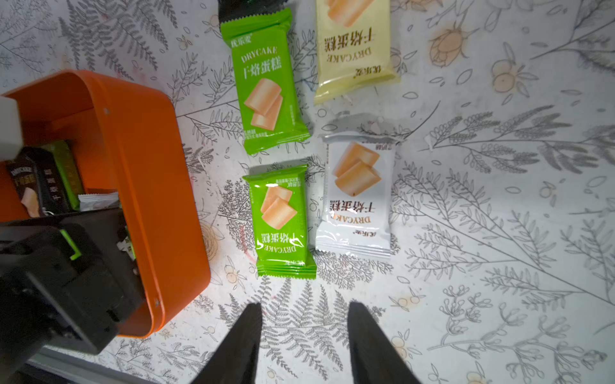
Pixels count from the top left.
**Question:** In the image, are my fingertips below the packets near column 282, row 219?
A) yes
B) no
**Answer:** A

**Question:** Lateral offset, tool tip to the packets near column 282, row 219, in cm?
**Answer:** 1.7 cm to the left

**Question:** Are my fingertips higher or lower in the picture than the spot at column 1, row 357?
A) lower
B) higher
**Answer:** B

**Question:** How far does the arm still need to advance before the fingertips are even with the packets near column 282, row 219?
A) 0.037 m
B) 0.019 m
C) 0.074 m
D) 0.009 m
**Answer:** C

